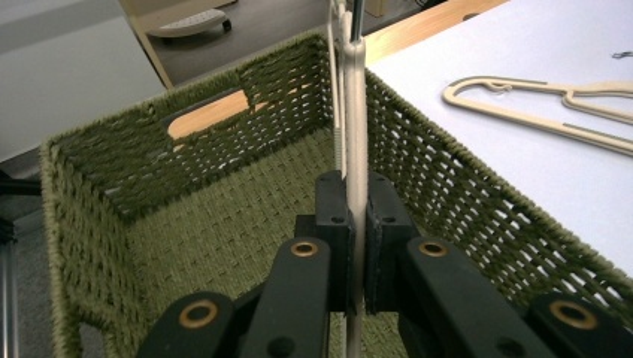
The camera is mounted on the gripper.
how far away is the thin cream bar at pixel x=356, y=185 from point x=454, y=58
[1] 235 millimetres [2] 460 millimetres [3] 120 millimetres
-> 2
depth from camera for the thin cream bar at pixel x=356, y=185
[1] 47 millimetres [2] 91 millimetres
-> 2
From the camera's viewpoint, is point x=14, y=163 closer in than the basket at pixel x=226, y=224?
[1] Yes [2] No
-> 2
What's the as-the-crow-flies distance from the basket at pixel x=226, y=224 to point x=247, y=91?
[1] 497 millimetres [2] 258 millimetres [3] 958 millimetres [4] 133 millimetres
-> 4
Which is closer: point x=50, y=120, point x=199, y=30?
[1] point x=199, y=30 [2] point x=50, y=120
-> 2
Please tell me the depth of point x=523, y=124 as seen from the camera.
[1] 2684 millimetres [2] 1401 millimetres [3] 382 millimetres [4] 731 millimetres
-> 3
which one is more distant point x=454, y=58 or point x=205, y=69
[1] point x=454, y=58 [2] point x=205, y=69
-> 2
